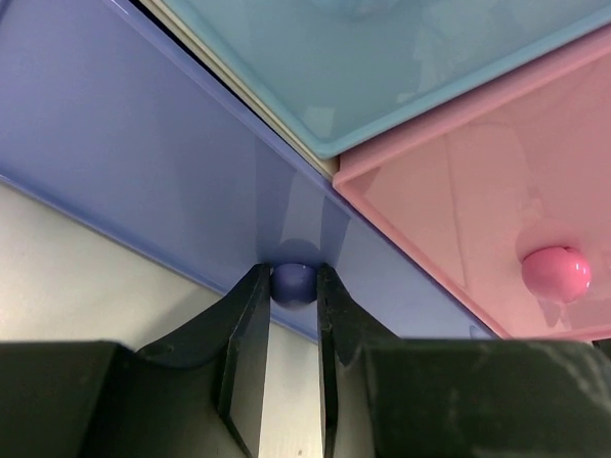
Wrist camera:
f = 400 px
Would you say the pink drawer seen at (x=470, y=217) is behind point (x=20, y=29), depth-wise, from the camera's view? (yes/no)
yes
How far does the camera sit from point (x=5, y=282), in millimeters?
111 millimeters
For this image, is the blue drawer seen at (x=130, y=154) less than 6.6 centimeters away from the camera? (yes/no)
no
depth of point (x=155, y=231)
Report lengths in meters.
0.131 meters
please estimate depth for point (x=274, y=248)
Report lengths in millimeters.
134 millimeters
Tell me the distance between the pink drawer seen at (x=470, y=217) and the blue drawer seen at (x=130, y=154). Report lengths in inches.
3.7 inches
